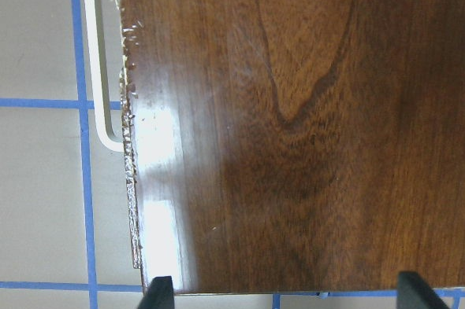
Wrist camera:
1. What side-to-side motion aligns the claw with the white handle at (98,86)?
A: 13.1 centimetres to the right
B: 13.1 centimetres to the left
B
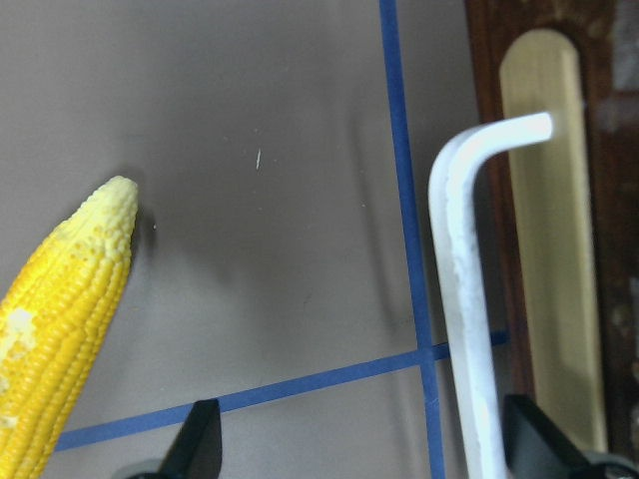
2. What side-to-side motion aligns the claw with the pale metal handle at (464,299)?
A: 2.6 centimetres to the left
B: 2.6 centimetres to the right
B
